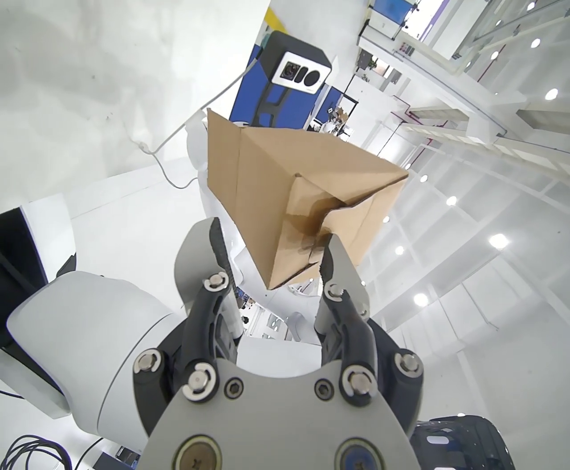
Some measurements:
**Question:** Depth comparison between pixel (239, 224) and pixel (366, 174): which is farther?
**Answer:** Pixel (239, 224)

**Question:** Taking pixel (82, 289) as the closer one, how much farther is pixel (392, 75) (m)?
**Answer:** Around 5.490 m

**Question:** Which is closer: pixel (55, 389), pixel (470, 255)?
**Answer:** Pixel (55, 389)

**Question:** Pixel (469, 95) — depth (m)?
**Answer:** Around 4.229 m

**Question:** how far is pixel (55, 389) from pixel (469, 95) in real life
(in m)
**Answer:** Around 6.867 m

